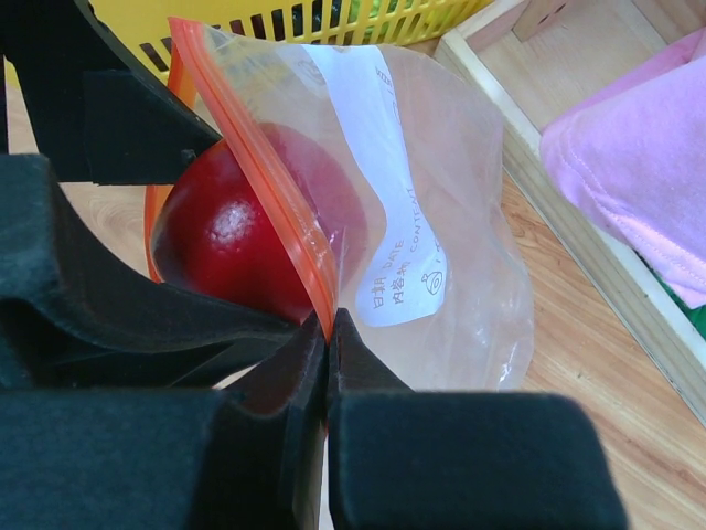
* **finger-to-yellow basket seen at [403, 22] gap:** 13 inches
* **the bag seen at [427, 273] depth from viewpoint:** 7 inches
* **the bag seen at [427, 273] L/R of the gripper:** right
